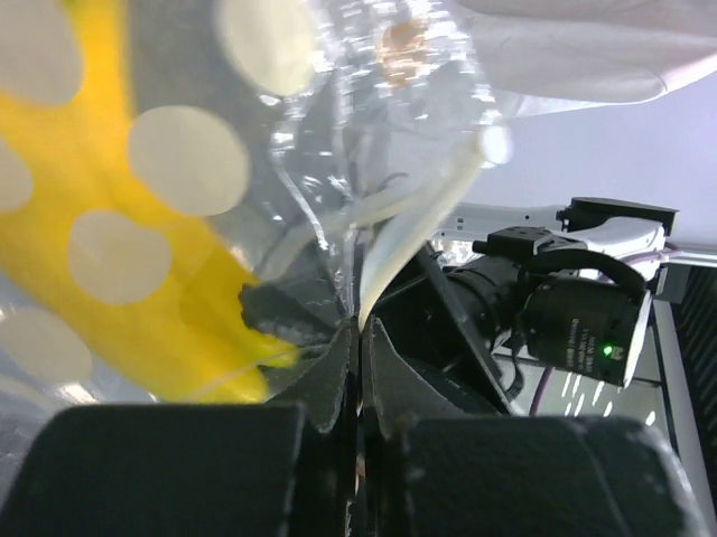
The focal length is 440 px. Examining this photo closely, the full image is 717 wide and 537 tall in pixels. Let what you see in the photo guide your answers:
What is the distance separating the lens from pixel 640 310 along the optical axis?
22.9 centimetres

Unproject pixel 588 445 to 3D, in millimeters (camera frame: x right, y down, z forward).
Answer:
(16, 13, 32)

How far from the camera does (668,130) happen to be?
66.7 cm

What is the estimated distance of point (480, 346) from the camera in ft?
0.643

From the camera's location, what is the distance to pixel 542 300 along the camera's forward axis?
25.4 cm

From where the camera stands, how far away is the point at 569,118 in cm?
71.5

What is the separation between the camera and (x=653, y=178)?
72.2 cm

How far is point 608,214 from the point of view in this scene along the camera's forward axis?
493mm

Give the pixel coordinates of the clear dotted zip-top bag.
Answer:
(337, 147)

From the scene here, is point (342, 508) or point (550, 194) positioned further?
point (550, 194)

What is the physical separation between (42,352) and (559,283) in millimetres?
317

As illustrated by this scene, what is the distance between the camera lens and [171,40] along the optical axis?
262mm

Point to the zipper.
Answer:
(420, 229)

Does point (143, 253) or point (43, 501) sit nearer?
point (43, 501)

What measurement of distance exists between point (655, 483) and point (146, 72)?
307mm

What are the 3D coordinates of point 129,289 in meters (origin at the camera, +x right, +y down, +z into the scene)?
(-0.147, 0.012, 0.273)

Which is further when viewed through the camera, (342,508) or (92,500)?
(342,508)

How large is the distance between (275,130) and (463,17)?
0.234 meters

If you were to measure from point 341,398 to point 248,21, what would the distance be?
0.268 metres
